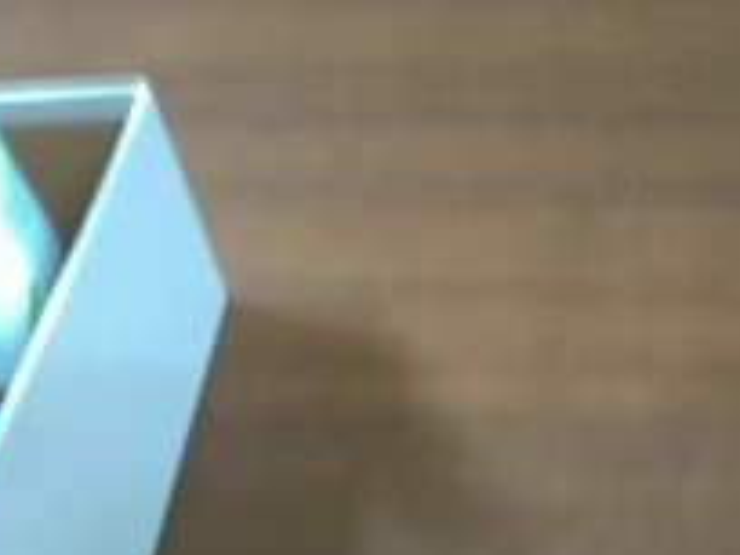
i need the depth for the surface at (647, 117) roughly 487 mm
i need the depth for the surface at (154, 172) roughly 384 mm
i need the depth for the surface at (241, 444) roughly 408 mm
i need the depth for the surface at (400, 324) roughly 433 mm
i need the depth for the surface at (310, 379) roughly 423 mm
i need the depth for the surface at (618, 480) roughly 368 mm
